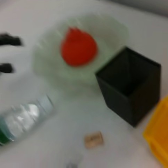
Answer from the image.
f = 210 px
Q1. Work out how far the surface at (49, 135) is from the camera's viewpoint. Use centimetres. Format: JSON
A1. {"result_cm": 41.5}

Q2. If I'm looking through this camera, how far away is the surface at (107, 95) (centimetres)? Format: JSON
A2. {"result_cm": 35.6}

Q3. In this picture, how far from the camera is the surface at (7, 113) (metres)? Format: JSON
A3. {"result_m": 0.425}

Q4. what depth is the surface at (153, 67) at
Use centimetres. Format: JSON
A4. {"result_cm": 31.1}

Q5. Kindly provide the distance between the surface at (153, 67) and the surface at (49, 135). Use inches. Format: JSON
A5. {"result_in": 9.3}

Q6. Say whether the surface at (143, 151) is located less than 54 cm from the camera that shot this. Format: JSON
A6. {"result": true}

